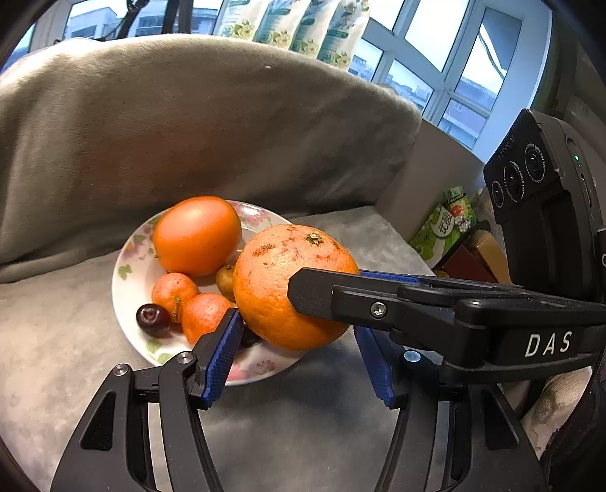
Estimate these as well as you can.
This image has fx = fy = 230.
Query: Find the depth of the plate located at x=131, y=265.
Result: About 152 mm.
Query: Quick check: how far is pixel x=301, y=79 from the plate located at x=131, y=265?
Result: About 219 mm.
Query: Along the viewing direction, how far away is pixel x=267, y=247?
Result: About 112 mm.
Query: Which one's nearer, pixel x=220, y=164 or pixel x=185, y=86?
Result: Pixel x=185, y=86.
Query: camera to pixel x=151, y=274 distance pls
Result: About 166 mm.
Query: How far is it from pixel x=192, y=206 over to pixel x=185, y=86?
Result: About 95 mm.
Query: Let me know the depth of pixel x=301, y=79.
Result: About 171 mm.
